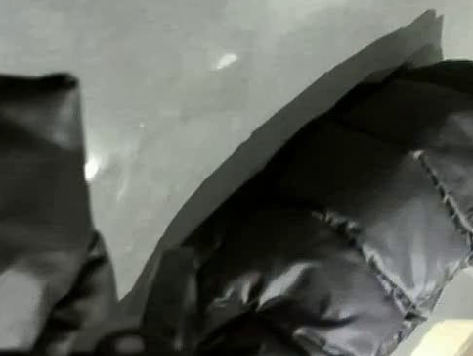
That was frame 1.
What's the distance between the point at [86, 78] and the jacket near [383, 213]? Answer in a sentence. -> The straight-line distance between the point at [86, 78] and the jacket near [383, 213] is 0.131 m.
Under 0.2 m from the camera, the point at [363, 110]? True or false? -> False.
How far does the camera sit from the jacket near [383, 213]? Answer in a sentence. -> From the lens, the jacket near [383, 213] is about 0.289 m away.
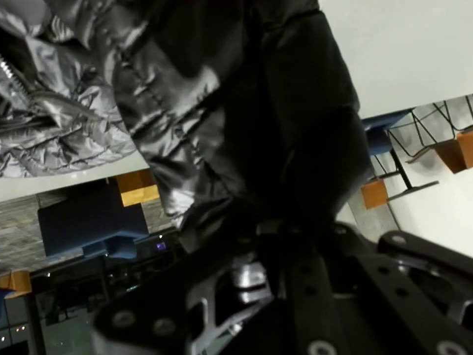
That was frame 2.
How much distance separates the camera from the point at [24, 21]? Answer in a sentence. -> From the lens, the point at [24, 21] is about 0.253 m away.
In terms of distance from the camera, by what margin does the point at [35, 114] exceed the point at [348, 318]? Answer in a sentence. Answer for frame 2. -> Along the optical axis, the point at [35, 114] is offset behind the point at [348, 318] by 0.302 m.
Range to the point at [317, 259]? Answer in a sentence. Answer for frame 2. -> From where the picture was taken, the point at [317, 259] is about 0.103 m away.
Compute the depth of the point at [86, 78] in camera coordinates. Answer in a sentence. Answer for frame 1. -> The point at [86, 78] is at a depth of 0.229 m.
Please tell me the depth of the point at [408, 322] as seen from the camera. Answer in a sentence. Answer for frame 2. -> The point at [408, 322] is at a depth of 0.077 m.
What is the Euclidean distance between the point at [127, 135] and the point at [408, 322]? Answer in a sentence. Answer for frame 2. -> A straight line from the point at [127, 135] to the point at [408, 322] would be 0.423 m long.
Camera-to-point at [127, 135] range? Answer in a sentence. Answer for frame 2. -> Measured from the camera, the point at [127, 135] is 0.454 m away.
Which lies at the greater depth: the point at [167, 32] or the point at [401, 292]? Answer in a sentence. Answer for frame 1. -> Comparing the point at [167, 32] with the point at [401, 292], the object at greater depth is the point at [401, 292].
